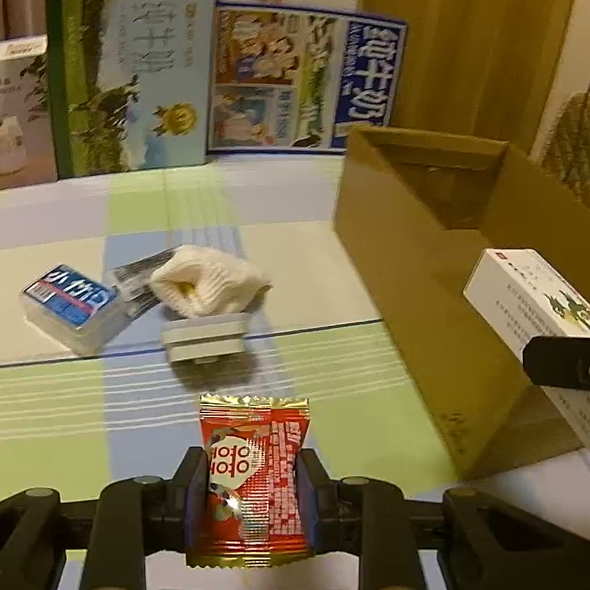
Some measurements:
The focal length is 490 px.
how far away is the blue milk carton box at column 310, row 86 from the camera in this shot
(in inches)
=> 24.9
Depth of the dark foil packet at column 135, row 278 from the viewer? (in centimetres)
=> 42.7
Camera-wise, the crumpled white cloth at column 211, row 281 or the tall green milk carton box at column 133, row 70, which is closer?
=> crumpled white cloth
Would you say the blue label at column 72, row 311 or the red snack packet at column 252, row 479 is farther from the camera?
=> blue label
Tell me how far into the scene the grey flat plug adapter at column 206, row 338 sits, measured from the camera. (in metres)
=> 0.353
